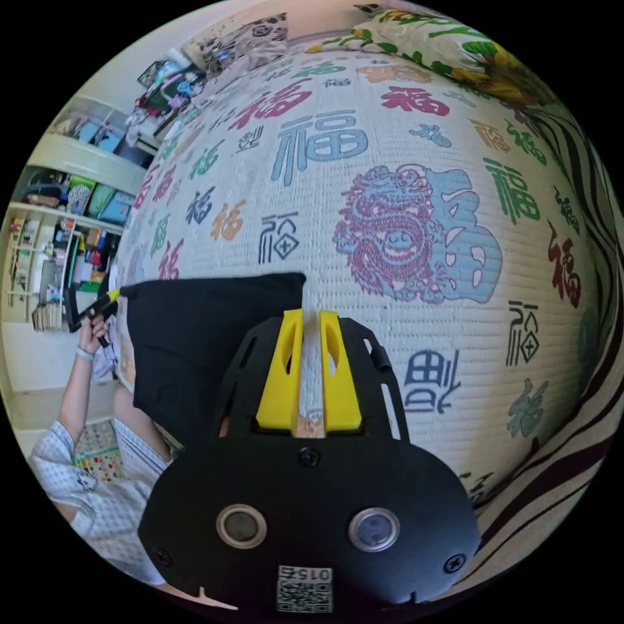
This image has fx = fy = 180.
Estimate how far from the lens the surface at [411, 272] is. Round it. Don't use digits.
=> six inches
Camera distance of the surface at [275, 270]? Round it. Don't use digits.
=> eight inches
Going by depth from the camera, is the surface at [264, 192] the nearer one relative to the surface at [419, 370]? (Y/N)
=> N
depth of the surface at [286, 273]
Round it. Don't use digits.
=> eight inches
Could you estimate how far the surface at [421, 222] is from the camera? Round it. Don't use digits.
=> six inches
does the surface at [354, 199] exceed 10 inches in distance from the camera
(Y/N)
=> N
